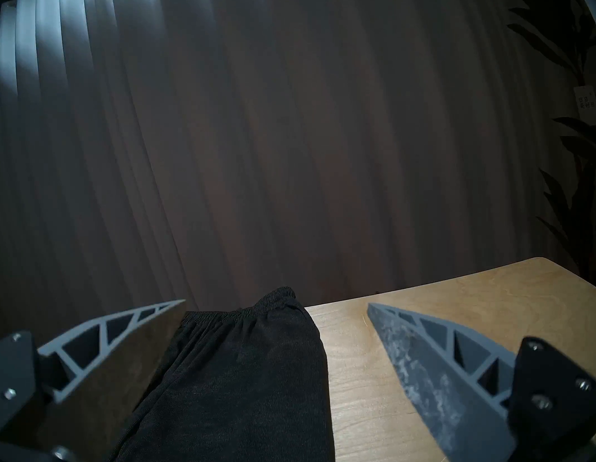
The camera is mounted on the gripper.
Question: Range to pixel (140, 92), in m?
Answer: Roughly 1.081 meters.

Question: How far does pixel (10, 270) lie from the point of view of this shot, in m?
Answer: Somewhere near 1.402 meters.

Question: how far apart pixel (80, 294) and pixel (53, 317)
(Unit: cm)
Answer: It's about 37.8 centimeters.

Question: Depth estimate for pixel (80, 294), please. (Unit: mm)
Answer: Pixel (80, 294) sits about 1338 millimeters away.

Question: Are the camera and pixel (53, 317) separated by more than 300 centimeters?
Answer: No

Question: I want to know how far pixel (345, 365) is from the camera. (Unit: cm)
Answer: About 35.0 centimeters.

